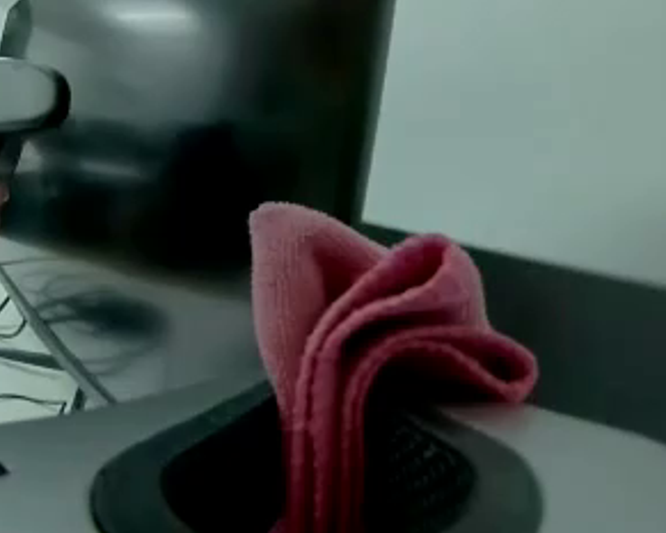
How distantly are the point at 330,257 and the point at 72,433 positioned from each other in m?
0.08

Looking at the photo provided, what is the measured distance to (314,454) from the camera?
0.09 meters

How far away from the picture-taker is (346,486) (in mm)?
92

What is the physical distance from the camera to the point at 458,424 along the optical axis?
7.6 centimetres

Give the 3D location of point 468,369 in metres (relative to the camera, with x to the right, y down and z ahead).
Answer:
(0.036, 0.029, 0.091)

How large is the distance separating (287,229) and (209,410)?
5.5 cm

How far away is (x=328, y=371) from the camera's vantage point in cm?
9.0

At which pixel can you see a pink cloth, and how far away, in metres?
(367,323), 0.092 metres

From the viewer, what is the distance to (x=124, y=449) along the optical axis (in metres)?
0.06

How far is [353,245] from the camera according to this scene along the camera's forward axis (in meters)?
0.11

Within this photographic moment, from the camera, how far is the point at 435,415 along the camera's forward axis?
82 millimetres

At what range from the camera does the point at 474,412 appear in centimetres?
8.3

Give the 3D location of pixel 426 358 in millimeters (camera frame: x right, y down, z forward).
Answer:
(25, 25, 92)
